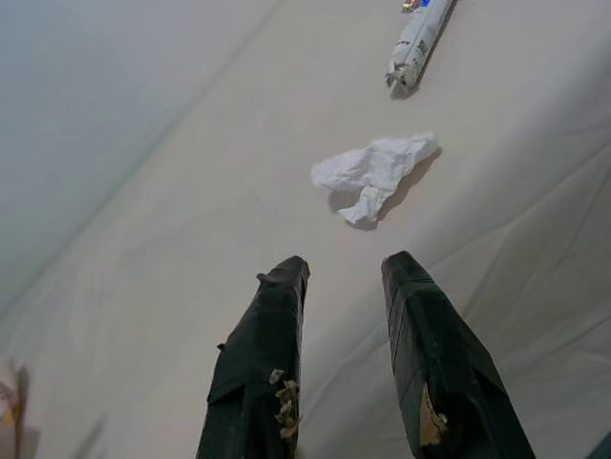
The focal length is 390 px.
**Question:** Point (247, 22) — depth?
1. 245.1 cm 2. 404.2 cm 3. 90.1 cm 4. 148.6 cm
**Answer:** 3

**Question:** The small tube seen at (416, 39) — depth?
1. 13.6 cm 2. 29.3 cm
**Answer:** 2

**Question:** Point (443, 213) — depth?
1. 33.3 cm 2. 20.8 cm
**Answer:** 2

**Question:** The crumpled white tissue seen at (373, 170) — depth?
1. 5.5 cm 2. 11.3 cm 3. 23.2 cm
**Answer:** 3

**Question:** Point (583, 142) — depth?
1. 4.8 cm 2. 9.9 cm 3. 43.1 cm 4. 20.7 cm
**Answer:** 4

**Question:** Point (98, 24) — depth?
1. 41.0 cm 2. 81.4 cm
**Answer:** 2

